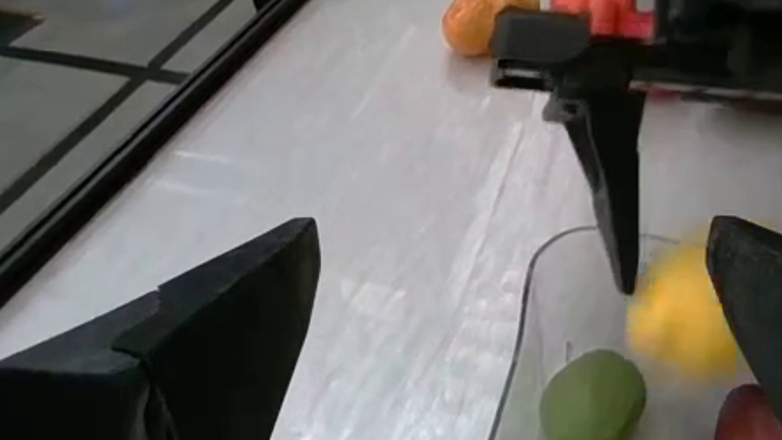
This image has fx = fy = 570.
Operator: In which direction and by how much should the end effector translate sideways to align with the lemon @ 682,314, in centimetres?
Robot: right: 6.6
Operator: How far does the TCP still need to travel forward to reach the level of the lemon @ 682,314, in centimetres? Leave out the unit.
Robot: 6.7
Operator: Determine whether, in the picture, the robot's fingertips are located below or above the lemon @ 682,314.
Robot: above
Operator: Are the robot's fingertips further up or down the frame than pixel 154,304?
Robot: up
